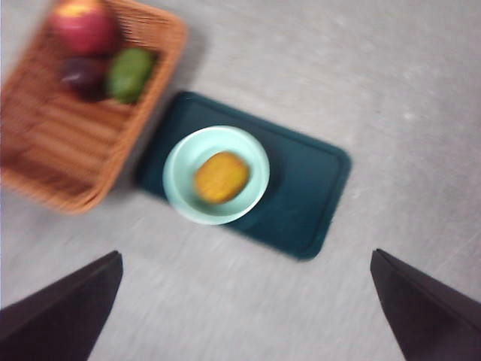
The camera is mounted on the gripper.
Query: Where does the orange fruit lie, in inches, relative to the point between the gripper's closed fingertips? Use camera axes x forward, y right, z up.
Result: (11.4, -1.2, 1.3)
